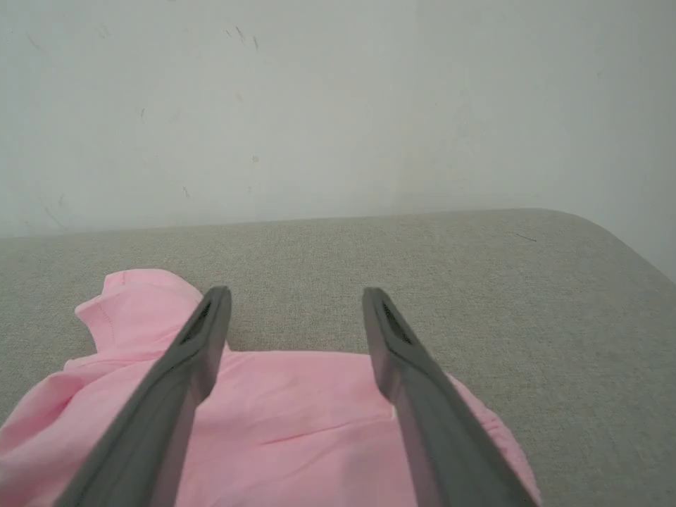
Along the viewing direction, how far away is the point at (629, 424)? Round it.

around 22 centimeters

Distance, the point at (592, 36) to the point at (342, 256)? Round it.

around 41 centimeters

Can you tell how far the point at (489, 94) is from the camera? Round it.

around 48 centimeters

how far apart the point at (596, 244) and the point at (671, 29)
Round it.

around 29 centimeters

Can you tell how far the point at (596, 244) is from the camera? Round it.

around 40 centimeters

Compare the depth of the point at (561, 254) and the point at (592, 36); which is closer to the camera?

the point at (561, 254)

